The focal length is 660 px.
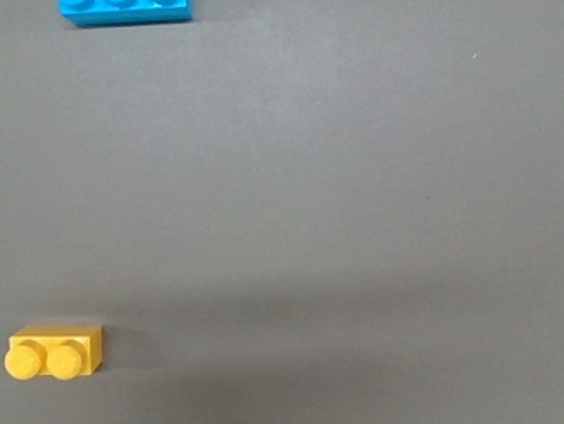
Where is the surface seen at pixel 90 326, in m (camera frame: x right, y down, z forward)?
(-0.158, 0.094, 0.535)

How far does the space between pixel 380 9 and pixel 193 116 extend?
0.171 meters

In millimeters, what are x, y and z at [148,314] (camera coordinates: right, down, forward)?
(-111, 84, 538)

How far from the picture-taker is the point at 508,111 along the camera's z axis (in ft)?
1.750

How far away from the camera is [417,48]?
52.7 centimetres

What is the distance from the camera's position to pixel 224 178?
531mm

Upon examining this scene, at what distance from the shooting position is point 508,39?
1.735ft

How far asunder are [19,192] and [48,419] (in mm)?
191

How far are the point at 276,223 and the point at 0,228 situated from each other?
0.225m

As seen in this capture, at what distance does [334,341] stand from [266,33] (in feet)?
0.841

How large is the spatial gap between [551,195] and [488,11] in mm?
158

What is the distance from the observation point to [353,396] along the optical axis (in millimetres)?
549

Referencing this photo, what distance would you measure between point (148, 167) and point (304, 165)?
0.126 metres

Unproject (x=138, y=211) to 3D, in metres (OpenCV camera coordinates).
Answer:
(-0.117, -0.001, 0.531)

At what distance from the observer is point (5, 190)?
0.527m

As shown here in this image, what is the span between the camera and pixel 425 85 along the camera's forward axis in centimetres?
53.0

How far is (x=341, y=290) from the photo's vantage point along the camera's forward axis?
541mm

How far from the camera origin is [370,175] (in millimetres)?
534
